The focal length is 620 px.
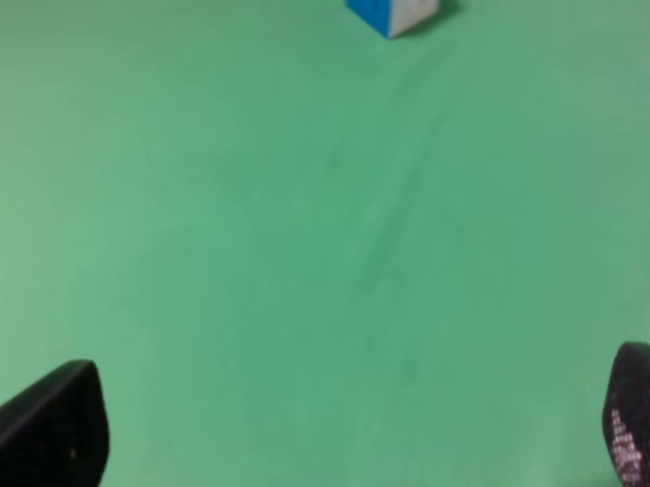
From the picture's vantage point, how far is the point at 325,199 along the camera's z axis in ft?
1.40

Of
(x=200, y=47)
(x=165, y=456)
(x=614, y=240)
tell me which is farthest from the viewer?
(x=200, y=47)

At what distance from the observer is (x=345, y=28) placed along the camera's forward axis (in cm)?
51.8

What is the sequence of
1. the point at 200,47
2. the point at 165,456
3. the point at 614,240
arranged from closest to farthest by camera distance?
1. the point at 165,456
2. the point at 614,240
3. the point at 200,47

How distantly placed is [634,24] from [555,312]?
0.29 m

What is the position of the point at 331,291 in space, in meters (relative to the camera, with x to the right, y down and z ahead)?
(0.005, 0.033, 0.390)

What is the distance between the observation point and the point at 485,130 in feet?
1.52

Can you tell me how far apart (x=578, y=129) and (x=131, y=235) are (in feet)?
1.09

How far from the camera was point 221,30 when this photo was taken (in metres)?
0.51

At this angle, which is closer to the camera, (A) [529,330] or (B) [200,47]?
(A) [529,330]

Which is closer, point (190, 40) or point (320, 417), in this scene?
point (320, 417)

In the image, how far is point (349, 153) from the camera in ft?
1.47

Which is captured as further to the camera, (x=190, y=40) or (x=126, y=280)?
(x=190, y=40)

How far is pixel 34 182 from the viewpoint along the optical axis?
0.43 meters

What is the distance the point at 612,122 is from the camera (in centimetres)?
47.0

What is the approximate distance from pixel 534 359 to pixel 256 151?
234mm

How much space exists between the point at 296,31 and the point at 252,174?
0.495ft

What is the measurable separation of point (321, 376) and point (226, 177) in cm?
15.9

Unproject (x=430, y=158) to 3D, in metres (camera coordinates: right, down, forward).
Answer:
(0.077, -0.059, 0.448)

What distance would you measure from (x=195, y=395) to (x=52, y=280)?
0.12 meters

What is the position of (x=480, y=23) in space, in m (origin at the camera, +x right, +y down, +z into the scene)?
(0.132, -0.182, 0.525)

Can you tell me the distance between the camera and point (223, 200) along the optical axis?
16.71 inches

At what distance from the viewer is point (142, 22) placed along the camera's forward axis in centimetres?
51.6
